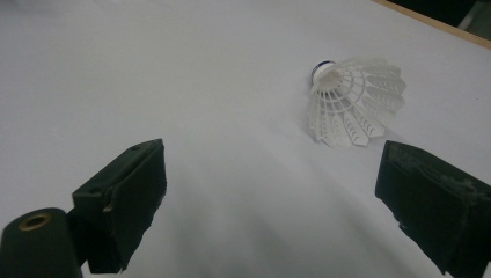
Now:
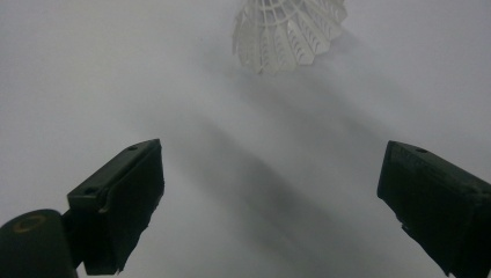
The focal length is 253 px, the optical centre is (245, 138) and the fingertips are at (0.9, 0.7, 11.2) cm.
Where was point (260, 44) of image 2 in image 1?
[320, 122]
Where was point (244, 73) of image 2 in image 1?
[305, 139]
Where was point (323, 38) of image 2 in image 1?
[378, 125]
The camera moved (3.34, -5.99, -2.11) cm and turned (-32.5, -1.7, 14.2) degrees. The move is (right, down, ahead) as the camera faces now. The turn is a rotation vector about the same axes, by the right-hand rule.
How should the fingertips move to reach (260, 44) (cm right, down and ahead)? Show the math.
Match in image 1: (320, 122)
Lens distortion: small
With the camera's turn undone = (320, 122) rotated by (32.5, 1.7, -14.2) degrees = (320, -73)
Disparity in y = -73 − 44 = -117 px
Pixels from centre = -73 − 138 = -211 px
Depth = (focal length × move down − pixels from centre × move ahead) / disparity = (253 × (-5.99) − (-211) × (-2.11)) / (-117) = (-1515.47 − 445.21) / (-117) = -1960.68 / (-117) = 16.8 cm
Right of the camera = (x − centre x) × depth / focal length = (260 − 245) × 16.8 / 253 = 1.0 cm
Down from the camera = (y − centre y) × depth / focal length = (44 − 138) × 16.8 / 253 = -6.2 cm
From the fingertips = (right, down, depth) − fingertips = (1.0, -6.2, 16.8) − (0.9, 0.7, 11.2) = (0.1, -6.9, 5.6) cm
Between the fingers? no
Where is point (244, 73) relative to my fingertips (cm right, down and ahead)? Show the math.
Match in image 1: (305, 139)
Lens distortion: small
With the camera's turn undone = (305, 139) rotated by (32.5, 1.7, -14.2) degrees = (304, -42)
Disparity in y = -42 − 73 = -115 px
Pixels from centre = -42 − 138 = -180 px
Depth = (focal length × move down − pixels from centre × move ahead) / disparity = (253 × (-5.99) − (-180) × (-2.11)) / (-115) = (-1515.47 − 379.8) / (-115) = -1895.27 / (-115) = 16.5 cm
Right of the camera = (x − centre x) × depth / focal length = (244 − 245) × 16.5 / 253 = -0.1 cm
Down from the camera = (y − centre y) × depth / focal length = (73 − 138) × 16.5 / 253 = -4.2 cm
From the fingertips = (right, down, depth) − fingertips = (-0.1, -4.2, 16.5) − (0.9, 0.7, 11.2) = (-1.0, -4.9, 5.3) cm
Between the fingers? no
